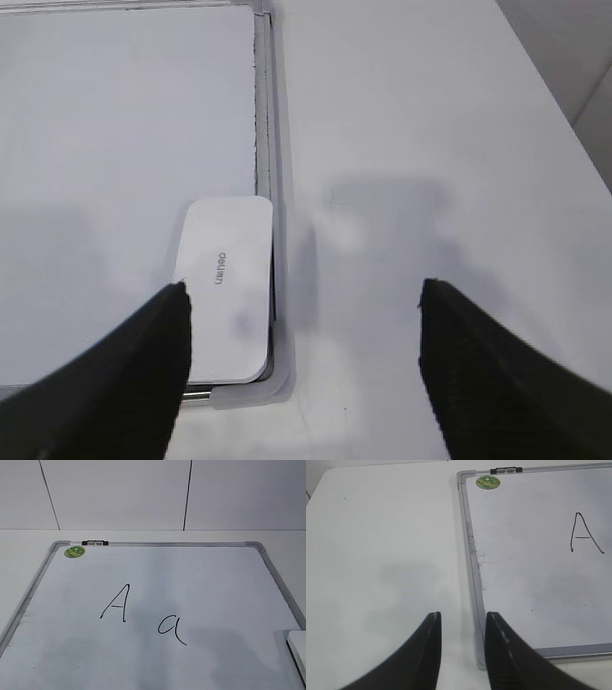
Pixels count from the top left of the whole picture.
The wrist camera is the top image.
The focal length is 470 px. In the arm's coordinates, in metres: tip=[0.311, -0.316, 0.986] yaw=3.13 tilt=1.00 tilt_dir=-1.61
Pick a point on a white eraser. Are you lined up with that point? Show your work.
White eraser: pixel (227, 288)
Spot straight below the gripper: (286, 428)
Offset right in the picture ≈ -0.037 m
Offset up in the picture ≈ 0.072 m
Picture right, in the arm's axes = (cos(yaw), sin(yaw)) = (cos(3.13), sin(3.13)) = (-1.000, 0.012)
Picture up, in the arm's axes = (-sin(yaw), cos(yaw)) = (-0.012, -1.000)
Move = offset right × picture right + offset up × picture up = -0.037 × (-1.000, 0.012) + 0.072 × (-0.012, -1.000) = (0.036, -0.072) m
Target = tip + move = (0.311, -0.316) + (0.036, -0.072) = (0.347, -0.388) m
Length of the move = √(0.036² + (-0.072)²) = 0.080 m
Lined up (within 0.02 m)? 0.080 ≥ 0.02, so no
